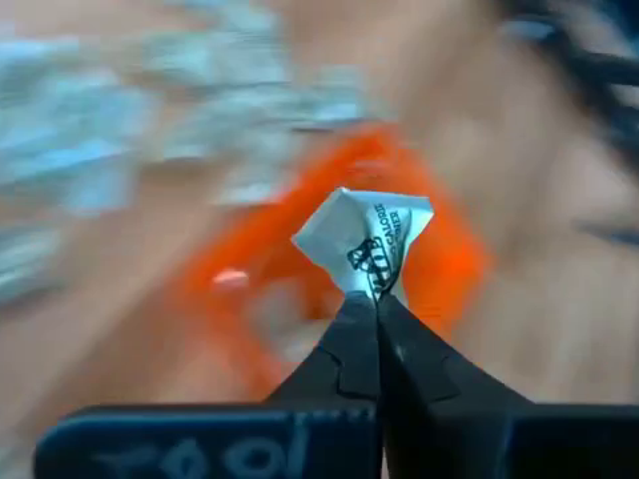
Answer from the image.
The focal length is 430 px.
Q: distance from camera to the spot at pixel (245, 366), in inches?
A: Depth: 9.2 inches.
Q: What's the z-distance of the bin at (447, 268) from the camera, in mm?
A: The bin at (447, 268) sits about 273 millimeters away.
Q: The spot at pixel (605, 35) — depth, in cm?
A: Its depth is about 58.9 centimeters.
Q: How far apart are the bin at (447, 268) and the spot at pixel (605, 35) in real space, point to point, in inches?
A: Somewhere around 21.5 inches.
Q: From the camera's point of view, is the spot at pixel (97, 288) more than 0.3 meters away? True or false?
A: false
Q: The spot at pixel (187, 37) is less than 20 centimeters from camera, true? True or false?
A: false
